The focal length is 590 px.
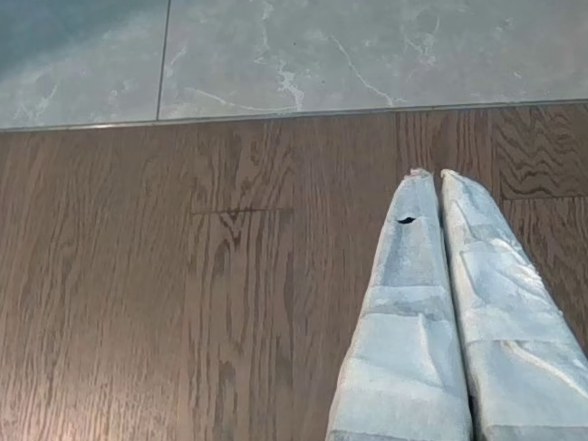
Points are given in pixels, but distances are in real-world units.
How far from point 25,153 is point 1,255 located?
0.141 metres

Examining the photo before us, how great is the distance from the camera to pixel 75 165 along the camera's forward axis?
0.823 m

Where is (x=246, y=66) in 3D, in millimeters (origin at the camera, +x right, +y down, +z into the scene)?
(-63, -214, 838)

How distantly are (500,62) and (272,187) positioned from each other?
35.6 centimetres

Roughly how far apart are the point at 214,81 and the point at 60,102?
211 millimetres

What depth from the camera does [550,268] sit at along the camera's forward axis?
2.214 ft

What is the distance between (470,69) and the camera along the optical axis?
0.781m

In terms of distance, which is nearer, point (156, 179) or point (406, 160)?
point (406, 160)

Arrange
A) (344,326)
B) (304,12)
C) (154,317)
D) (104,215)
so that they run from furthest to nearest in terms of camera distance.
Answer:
1. (304,12)
2. (104,215)
3. (154,317)
4. (344,326)

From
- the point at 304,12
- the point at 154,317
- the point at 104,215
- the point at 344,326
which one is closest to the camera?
the point at 344,326

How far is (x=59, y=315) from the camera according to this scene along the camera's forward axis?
75.8cm

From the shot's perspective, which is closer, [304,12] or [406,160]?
[406,160]

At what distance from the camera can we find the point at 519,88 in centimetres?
75.9

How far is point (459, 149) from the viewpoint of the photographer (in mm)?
745

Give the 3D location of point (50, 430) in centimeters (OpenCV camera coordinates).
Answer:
(-27.4, 24.0, 71.6)

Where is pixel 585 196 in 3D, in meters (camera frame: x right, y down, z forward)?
(0.365, -0.030, 0.696)

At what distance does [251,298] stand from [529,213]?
1.174 feet

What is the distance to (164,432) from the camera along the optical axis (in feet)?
2.271

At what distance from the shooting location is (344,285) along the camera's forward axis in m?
0.712

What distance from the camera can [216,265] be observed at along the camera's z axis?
746mm

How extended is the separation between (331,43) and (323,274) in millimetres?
333

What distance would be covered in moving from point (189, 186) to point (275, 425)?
317 mm

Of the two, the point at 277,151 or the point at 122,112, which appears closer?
the point at 277,151
